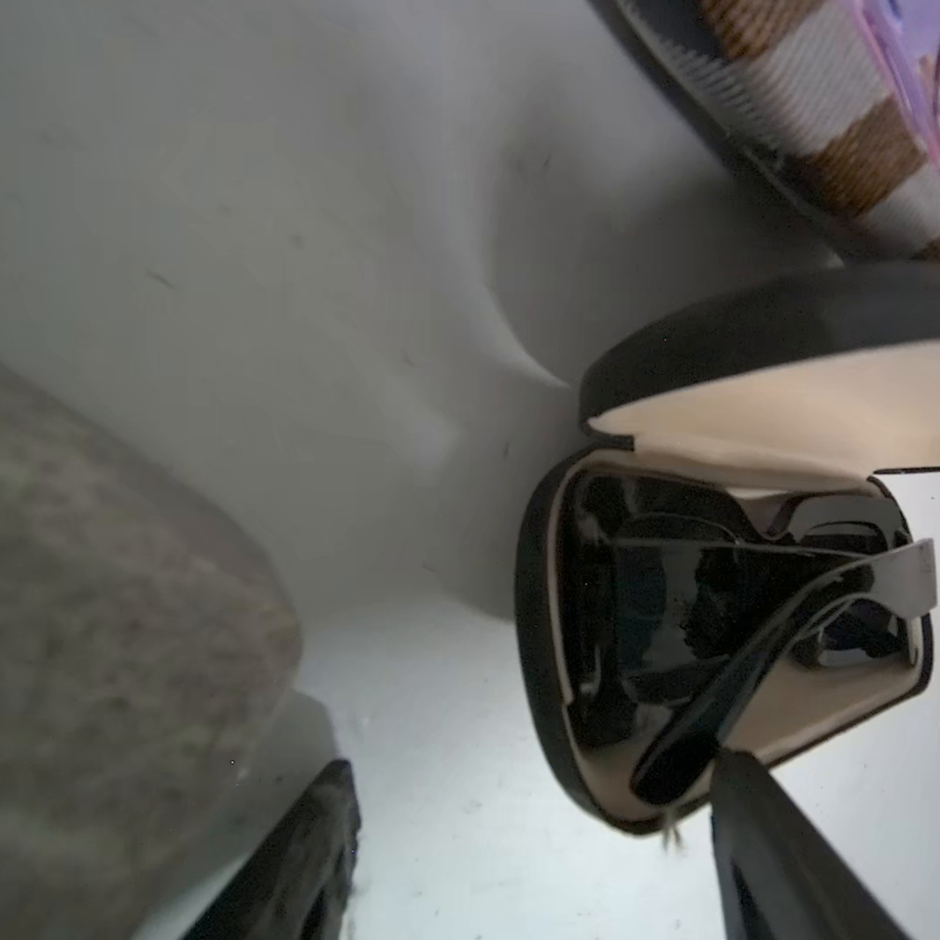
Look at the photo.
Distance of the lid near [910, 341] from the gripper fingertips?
8.0 cm.
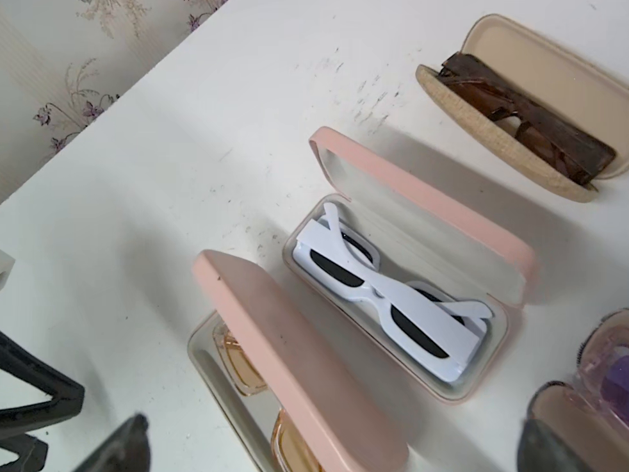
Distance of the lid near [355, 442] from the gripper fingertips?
13.3 cm.
